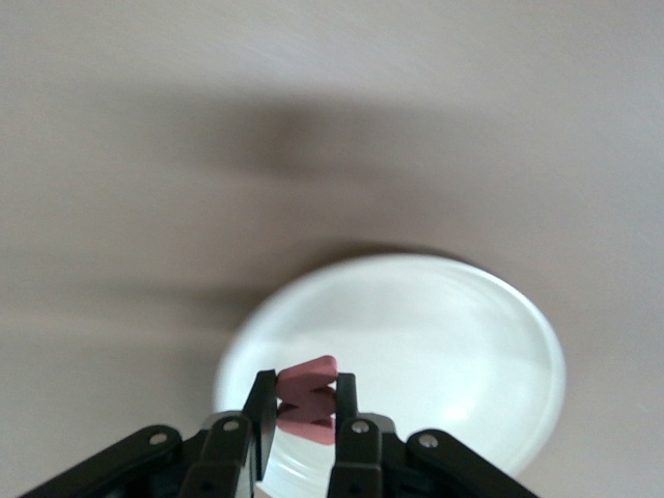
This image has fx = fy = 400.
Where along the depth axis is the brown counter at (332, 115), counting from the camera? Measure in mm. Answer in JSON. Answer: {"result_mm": 193}
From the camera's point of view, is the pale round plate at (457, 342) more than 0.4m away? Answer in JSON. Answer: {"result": false}
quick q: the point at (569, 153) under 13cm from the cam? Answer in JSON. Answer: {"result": false}
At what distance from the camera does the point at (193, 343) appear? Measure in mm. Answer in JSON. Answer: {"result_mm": 235}
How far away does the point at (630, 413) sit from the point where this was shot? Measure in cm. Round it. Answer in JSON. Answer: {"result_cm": 27}
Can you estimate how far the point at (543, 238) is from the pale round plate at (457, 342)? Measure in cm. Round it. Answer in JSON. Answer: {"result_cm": 8}
